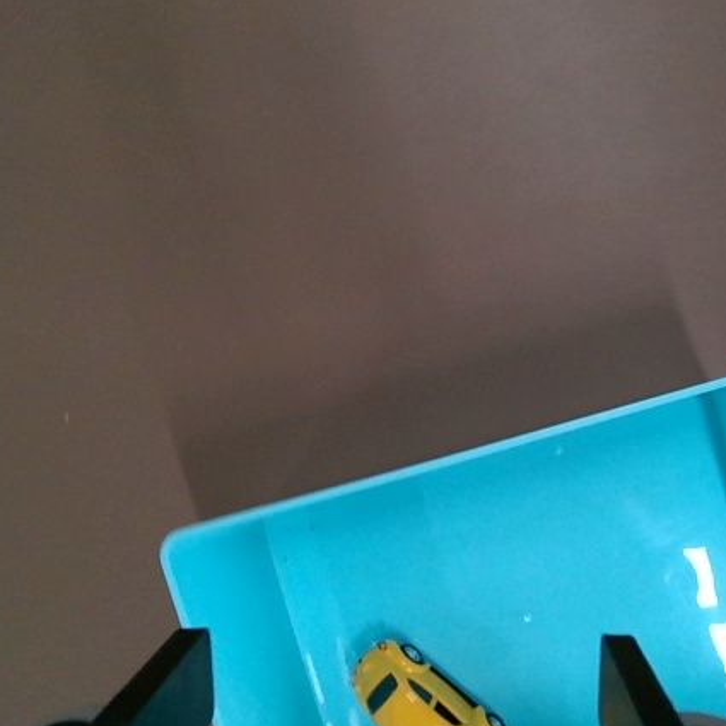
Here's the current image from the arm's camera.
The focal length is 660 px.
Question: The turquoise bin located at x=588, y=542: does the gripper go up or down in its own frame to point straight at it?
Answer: Down

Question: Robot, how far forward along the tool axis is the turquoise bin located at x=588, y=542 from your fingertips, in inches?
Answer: ~9.8 in

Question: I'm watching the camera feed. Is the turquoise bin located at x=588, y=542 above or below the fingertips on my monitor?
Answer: Above

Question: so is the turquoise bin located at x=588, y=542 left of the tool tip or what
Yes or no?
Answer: No

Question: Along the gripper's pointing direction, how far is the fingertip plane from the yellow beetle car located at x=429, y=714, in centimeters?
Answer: ~21.6 cm

